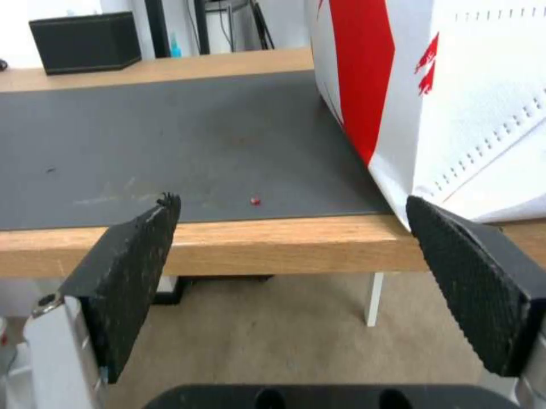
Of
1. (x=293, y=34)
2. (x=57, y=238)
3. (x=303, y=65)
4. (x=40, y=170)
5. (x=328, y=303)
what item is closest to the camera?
(x=57, y=238)

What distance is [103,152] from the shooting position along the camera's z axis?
1.095 feet

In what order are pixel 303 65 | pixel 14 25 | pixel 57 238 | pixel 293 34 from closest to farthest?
pixel 57 238
pixel 303 65
pixel 14 25
pixel 293 34

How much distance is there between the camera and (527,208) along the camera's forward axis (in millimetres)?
194

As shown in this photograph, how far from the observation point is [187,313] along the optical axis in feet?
3.73

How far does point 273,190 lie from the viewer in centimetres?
25.6

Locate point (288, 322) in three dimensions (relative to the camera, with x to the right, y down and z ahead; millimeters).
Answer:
(58, 348, 1077)

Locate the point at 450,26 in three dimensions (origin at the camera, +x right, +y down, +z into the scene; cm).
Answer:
(9.9, -7.4, 15.3)

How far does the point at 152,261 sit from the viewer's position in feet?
0.32

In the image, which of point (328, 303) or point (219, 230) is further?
point (328, 303)

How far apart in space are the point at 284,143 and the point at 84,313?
26.8 centimetres

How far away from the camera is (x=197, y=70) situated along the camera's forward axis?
0.62m

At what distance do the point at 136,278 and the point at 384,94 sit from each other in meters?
0.17

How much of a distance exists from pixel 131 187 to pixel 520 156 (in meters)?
0.32

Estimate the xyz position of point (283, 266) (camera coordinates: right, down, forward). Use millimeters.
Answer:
(8, 37, 219)

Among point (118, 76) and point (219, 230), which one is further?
point (118, 76)

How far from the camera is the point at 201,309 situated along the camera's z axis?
1.15 m

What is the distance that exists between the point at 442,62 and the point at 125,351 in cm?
18.8

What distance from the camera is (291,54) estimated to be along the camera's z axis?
68.2 centimetres

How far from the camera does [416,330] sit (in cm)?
103.9

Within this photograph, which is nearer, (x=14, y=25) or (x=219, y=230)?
(x=219, y=230)

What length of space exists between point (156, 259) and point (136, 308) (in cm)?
1.7

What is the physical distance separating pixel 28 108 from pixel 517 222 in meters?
0.69
